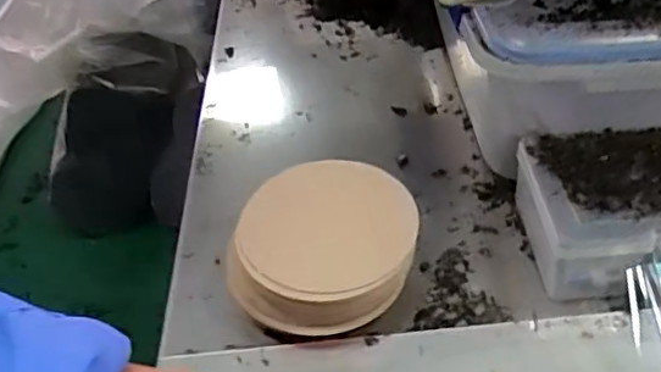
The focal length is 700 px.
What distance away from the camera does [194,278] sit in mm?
614

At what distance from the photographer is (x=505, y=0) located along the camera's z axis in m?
0.562

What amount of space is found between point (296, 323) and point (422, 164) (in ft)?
0.780

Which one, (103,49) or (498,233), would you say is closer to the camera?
(498,233)

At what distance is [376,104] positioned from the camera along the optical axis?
2.587 feet

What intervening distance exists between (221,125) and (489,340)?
1.185ft

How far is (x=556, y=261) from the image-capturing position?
53.1 centimetres

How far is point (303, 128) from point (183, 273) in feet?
0.711

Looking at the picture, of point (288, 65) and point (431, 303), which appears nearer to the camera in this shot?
point (431, 303)

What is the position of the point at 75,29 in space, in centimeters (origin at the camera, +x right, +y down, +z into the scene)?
(-45.2, -27.6, 125.0)

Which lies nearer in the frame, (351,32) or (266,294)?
(266,294)

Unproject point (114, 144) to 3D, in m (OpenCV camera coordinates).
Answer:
(-0.436, -0.084, 1.426)

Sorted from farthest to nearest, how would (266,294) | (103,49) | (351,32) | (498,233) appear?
1. (103,49)
2. (351,32)
3. (498,233)
4. (266,294)

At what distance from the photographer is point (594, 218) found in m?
0.529

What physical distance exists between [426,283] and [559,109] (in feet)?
0.606

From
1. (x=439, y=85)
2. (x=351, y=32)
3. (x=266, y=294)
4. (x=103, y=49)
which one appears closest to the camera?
(x=266, y=294)

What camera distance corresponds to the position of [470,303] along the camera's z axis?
0.571m

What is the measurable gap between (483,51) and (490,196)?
143 millimetres

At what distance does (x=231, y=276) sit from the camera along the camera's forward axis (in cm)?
55.5

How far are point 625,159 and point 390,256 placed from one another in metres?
0.216

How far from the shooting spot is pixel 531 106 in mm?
596

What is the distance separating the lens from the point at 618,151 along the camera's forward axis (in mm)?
577

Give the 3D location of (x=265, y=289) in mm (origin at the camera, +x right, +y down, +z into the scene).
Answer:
(-48, 77, 524)
